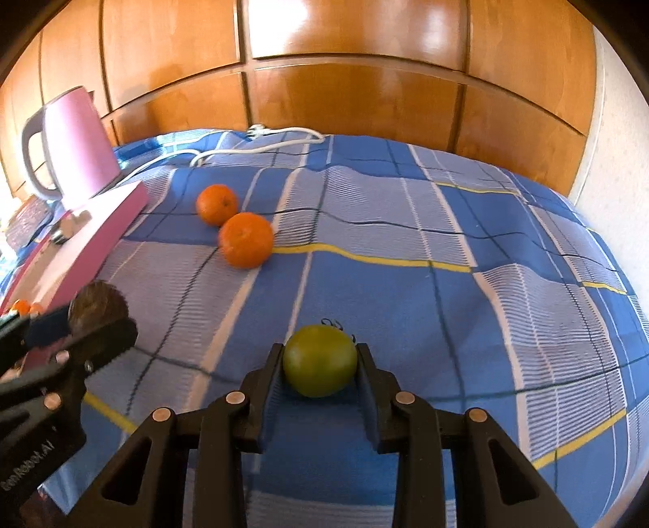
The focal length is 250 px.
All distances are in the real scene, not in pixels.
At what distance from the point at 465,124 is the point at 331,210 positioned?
0.37 meters

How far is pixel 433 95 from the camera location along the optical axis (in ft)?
1.03

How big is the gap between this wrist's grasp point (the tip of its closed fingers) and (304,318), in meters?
0.03

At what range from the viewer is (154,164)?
0.36 meters

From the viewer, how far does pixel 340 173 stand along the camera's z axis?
0.28m

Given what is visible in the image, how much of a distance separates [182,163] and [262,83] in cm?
20.5

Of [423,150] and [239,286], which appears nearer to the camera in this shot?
[239,286]

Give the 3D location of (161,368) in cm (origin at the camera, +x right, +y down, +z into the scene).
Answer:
(-9.1, 5.0, 11.8)

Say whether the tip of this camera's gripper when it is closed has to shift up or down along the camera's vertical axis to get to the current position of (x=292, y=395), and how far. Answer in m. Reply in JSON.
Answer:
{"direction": "down", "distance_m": 0.018}

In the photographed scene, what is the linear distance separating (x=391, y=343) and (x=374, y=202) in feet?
0.51

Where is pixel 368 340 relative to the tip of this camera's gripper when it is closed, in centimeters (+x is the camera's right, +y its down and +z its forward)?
(2.7, -0.5, 0.5)

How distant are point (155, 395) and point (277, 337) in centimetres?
8.1

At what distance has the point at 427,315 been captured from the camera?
0.474ft

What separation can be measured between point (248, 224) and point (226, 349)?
8.4 centimetres

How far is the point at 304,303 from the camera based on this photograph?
155 mm

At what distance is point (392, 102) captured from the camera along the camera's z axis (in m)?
0.34

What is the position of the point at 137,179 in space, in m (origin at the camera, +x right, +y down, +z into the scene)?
(-0.286, -0.163, 0.292)

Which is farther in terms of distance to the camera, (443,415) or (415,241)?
(415,241)

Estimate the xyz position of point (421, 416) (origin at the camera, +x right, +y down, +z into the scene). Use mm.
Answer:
(32, 42, 66)

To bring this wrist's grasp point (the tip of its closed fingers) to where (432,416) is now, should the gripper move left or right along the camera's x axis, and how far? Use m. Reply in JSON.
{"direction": "right", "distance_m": 0.035}

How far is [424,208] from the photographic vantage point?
231 millimetres

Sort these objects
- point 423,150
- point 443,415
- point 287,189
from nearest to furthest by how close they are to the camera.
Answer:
point 443,415, point 287,189, point 423,150

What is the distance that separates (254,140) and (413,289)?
1.175ft

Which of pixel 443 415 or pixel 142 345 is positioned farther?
pixel 142 345

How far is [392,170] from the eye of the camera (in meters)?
0.29

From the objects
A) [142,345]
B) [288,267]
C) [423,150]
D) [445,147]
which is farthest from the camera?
[445,147]

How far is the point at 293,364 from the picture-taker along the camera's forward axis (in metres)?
0.10
